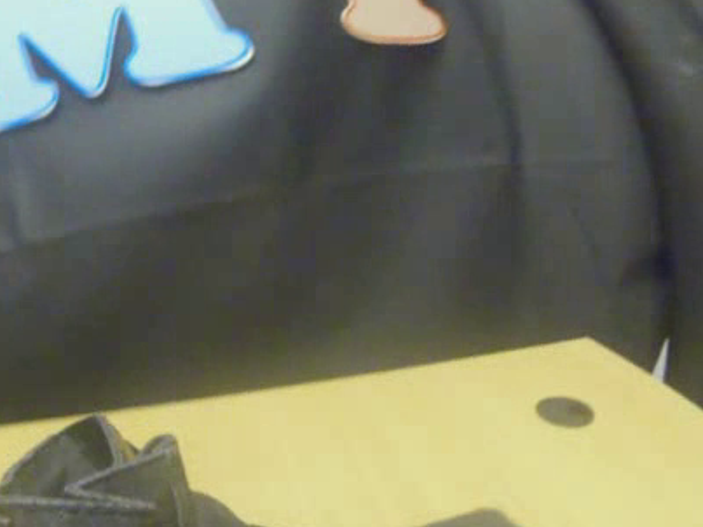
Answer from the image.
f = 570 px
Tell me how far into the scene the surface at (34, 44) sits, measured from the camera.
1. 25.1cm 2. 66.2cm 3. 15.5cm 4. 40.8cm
2.
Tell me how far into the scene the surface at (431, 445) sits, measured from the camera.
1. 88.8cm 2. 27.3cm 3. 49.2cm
3.
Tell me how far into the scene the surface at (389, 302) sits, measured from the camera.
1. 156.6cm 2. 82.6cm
2.
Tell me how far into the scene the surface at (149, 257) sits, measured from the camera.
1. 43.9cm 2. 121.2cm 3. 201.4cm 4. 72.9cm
4.
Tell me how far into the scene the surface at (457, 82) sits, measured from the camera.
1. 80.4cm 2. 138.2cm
1.
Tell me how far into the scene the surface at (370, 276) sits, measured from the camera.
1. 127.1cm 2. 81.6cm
2.
